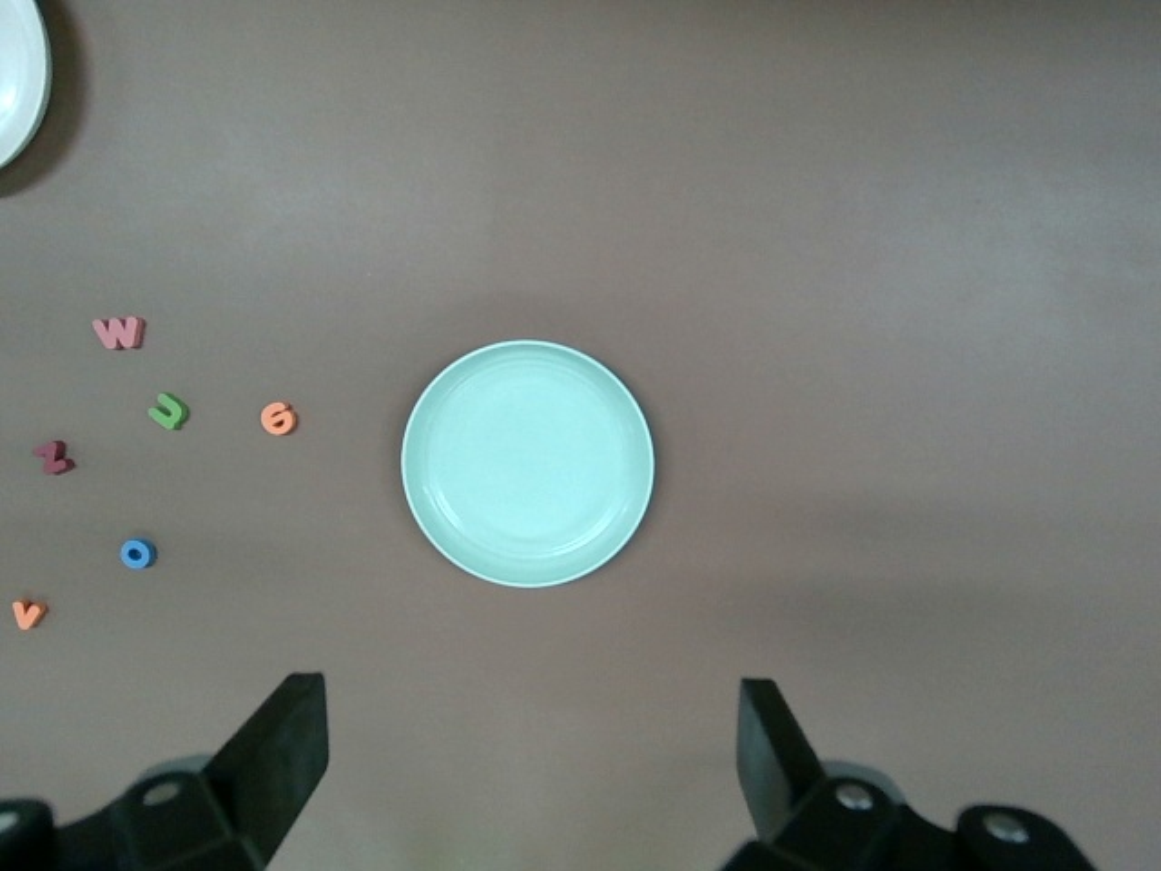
### What's the blue plate at column 526, row 440's width? Round it. Tell me briefly.
I'd say 8 inches.

### Let me know the depth of the blue plate at column 526, row 440. Round it. Tell me briefly.
That's 22 inches.

